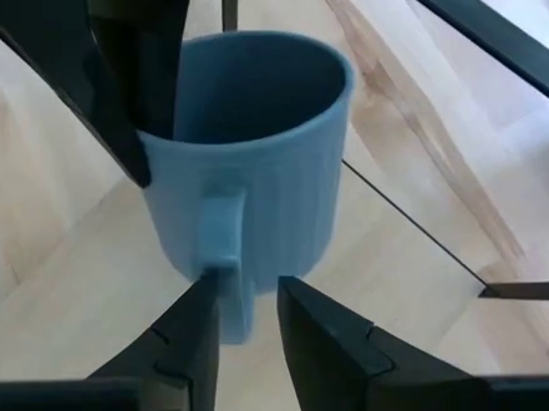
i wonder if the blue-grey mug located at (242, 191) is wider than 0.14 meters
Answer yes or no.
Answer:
no
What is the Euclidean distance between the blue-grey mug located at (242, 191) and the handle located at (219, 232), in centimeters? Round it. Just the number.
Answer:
2
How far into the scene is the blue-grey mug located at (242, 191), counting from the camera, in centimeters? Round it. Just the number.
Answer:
13
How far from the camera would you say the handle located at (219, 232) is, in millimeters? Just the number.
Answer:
112
